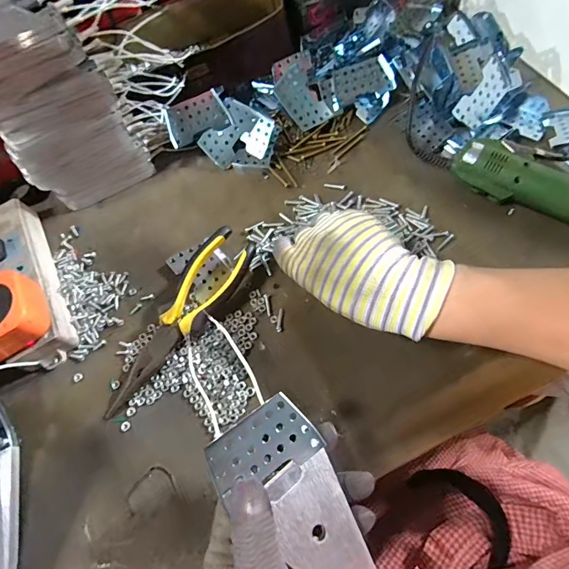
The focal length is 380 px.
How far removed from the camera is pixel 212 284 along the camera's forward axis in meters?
0.377

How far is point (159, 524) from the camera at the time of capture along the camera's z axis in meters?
0.290

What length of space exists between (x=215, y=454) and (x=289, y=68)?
1.366 ft

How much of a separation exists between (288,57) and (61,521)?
20.15 inches

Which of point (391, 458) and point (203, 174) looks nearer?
point (391, 458)

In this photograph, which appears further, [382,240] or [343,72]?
[343,72]

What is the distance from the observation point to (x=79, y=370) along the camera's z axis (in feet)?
1.142

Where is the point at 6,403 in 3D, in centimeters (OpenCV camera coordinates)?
(-24.9, 10.6, 33.8)

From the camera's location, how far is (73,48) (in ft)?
1.051

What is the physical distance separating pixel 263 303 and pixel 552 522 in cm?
31.8

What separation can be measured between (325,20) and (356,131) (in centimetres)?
14.2

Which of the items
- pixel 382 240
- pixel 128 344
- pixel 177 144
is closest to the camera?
pixel 382 240

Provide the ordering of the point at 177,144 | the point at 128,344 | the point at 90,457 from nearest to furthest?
the point at 90,457 → the point at 128,344 → the point at 177,144

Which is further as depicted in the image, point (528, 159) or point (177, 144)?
point (177, 144)

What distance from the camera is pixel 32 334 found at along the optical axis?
0.314 meters

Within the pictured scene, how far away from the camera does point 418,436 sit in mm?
306

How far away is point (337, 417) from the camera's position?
0.315m

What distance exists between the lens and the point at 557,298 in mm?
251

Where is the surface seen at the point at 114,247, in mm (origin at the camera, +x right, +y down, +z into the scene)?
(-183, -40, 407)

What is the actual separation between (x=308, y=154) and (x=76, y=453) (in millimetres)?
380

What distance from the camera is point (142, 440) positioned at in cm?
31.9

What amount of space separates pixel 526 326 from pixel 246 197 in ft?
0.974

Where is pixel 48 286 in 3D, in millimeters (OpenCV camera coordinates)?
(-225, 2, 362)
